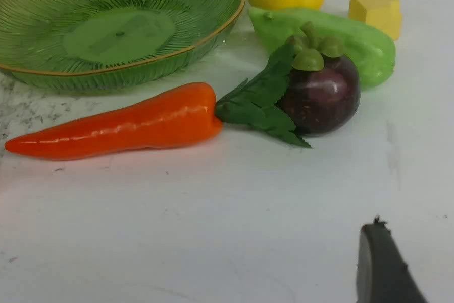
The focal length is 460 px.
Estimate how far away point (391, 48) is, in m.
0.335
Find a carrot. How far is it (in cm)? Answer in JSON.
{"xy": [171, 121], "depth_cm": 30.0}
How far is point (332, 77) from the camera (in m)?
0.292
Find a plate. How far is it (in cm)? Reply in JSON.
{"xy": [95, 22], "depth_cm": 45.7}
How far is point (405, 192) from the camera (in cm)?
28.0
